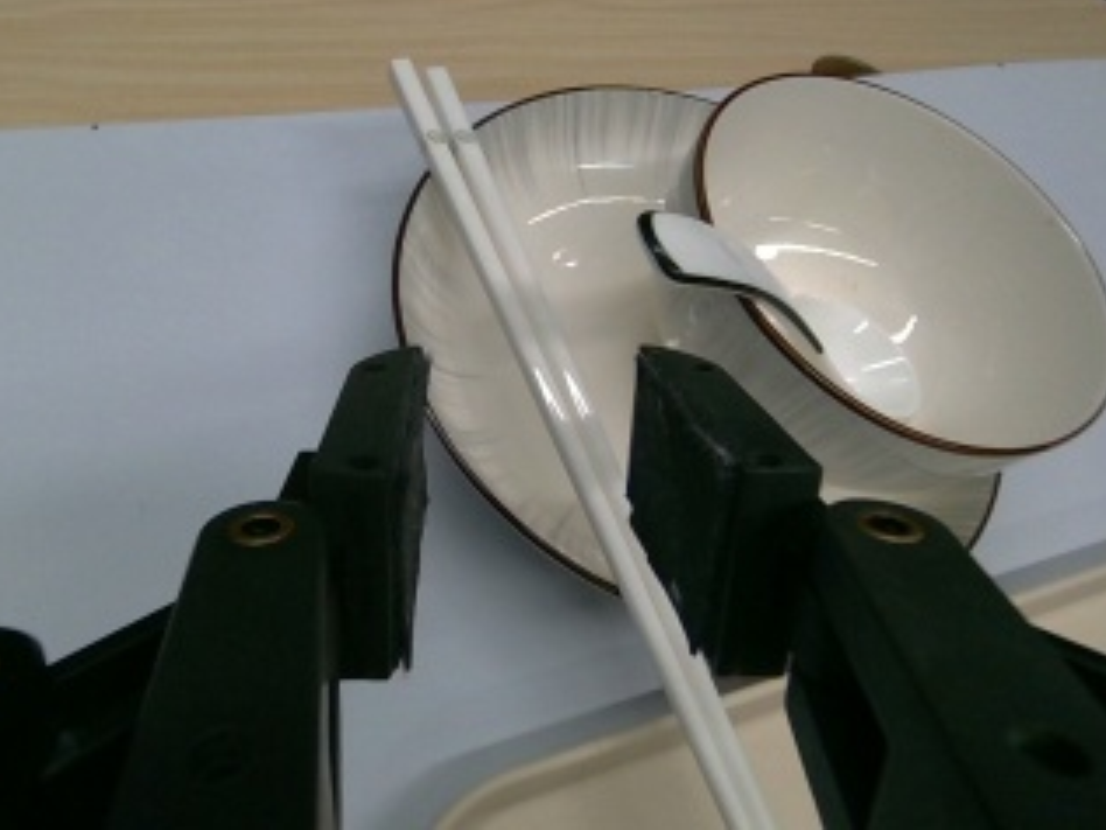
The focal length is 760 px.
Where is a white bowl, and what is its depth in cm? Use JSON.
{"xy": [894, 218], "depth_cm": 22.4}
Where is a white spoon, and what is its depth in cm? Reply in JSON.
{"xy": [698, 257], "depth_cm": 14.2}
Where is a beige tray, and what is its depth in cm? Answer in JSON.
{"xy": [621, 782], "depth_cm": 17.8}
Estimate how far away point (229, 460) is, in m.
0.199
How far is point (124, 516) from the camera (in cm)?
18.6
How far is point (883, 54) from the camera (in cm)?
39.6
